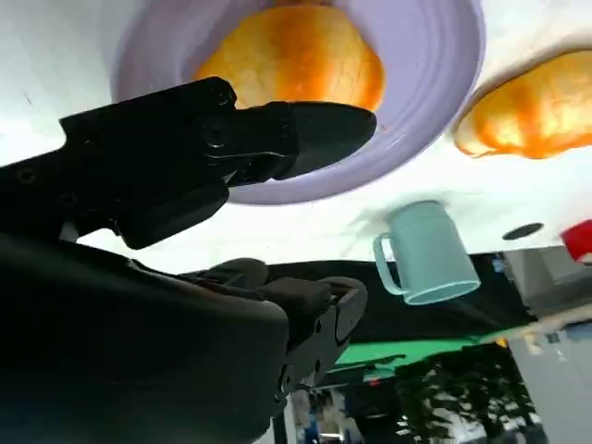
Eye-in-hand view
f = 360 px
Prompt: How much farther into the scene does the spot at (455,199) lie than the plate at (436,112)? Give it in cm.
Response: Approx. 17.0cm.

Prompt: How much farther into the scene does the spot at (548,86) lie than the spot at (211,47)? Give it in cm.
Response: Approx. 4.2cm.

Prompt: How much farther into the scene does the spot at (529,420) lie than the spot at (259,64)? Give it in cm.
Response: Approx. 325.4cm.

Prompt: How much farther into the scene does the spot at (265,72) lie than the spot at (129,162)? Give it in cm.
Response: Approx. 9.2cm.

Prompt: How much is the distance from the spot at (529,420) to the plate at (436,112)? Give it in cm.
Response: Approx. 429.5cm.

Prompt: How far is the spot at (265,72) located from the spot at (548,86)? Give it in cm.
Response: Approx. 18.1cm.

